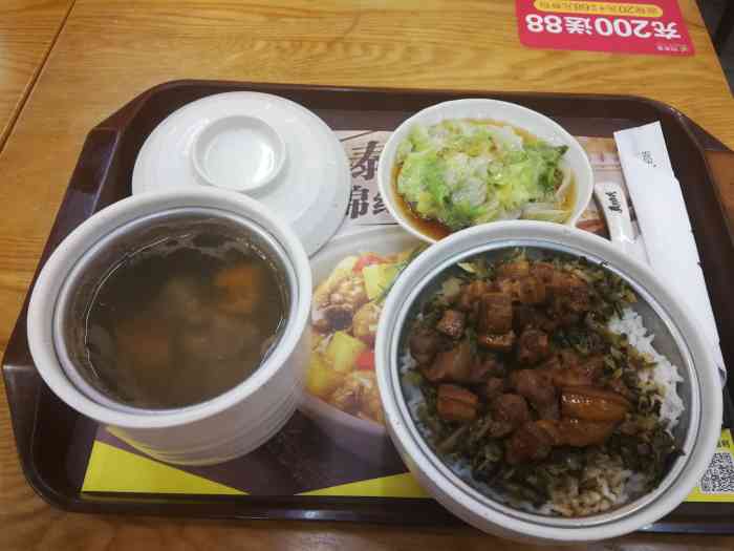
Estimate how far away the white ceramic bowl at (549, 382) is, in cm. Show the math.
Edge pixels: (377, 382), (723, 382)
Real size ≈ 18.5 cm
Apparent size = 723 − 377 = 346 px
Focal length ≈ 570 px
Distance from the camera = focal length × real size / apparent size = 570 × 18.5 / 346 = 30.5 cm
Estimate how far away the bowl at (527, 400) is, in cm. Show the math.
Edge pixels: (377, 381), (723, 381)
Real size ≈ 18.5 cm
Apparent size = 723 − 377 = 346 px
Distance from the camera = focal length × real size / apparent size = 570 × 18.5 / 346 = 30.5 cm
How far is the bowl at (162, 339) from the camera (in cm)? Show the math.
Edge pixels: (26, 327), (309, 327)
Real size ≈ 15.0 cm
Apparent size = 309 − 26 = 283 px
Distance from the camera = focal length × real size / apparent size = 570 × 15.0 / 283 = 30.2 cm
